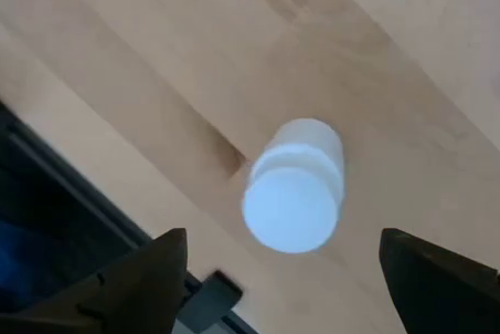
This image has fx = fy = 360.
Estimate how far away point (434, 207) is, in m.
0.191
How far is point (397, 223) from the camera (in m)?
0.200
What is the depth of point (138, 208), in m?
0.242
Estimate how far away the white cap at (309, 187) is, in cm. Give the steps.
Real span ≈ 3.7 cm
Endpoints: (251, 175), (342, 195)
Apparent span = √((342 − 251)² + (195 − 175)²) = 93 px
Distance from the camera = focal length × real span ÷ apparent span = 360 × 3.7 ÷ 93 = 14.3 cm
